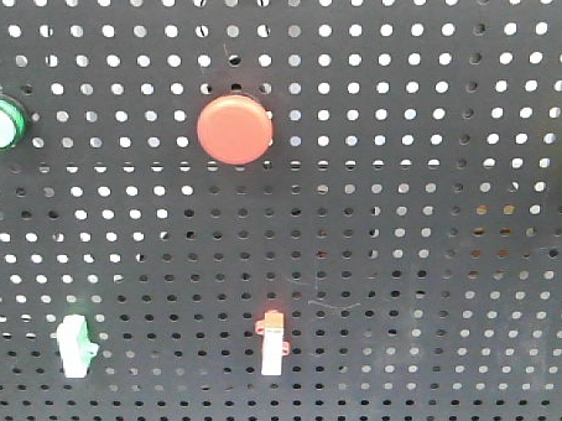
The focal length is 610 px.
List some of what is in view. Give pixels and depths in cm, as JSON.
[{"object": "black perforated pegboard panel", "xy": [222, 155], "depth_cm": 31.9}]
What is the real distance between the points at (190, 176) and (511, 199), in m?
0.190
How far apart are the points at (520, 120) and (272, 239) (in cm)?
15.9
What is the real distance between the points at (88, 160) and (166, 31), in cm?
9.0
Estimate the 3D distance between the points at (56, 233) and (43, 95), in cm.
8.9
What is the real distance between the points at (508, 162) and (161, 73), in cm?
20.0
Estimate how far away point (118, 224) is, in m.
0.362
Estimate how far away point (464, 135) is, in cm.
34.0
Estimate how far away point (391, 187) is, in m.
0.353
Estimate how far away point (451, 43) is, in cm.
31.6
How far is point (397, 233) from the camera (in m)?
0.368
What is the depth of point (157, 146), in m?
0.340
